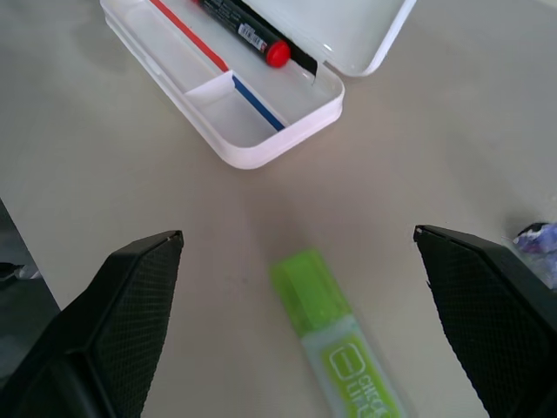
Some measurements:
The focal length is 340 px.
- What is the distance between the camera and point (523, 219)? Measure in cm. Number only.
= 18.7
- What is the Euclidean distance between the green highlighter at pixel (334, 347) and point (305, 347)? Measure in cm. Number only.
= 1.4
- The green highlighter at pixel (334, 347) closer than 9 centimeters to the lens?
= no
- Find the distance between point (168, 138) and the camera. Measure in cm. Number only.
= 22.2
- Point (392, 387) is how far from point (319, 199)? Measure in cm. Number only.
= 9.9
- Tell me the distance between point (523, 219) and point (168, 138). Measure in cm. Number only.
= 21.5
- Work out how far point (305, 347) is from the camera's viewpoint. Measure in cm. Number only.
= 16.2
- Point (392, 387) and point (319, 199): which one is nearer to the camera?
= point (392, 387)
